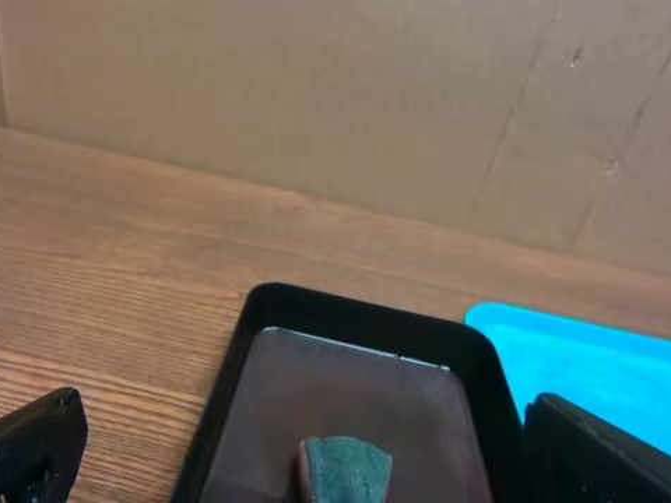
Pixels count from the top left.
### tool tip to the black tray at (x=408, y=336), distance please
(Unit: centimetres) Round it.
27

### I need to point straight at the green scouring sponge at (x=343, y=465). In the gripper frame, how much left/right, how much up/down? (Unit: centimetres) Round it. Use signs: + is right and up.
2, -14

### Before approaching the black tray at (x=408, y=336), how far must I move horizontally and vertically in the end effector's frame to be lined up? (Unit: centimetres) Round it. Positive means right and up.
8, -14

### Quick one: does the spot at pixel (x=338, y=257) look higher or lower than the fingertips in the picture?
higher

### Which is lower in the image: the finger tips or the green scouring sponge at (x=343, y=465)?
the green scouring sponge at (x=343, y=465)

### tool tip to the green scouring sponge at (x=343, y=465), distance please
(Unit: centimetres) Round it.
17

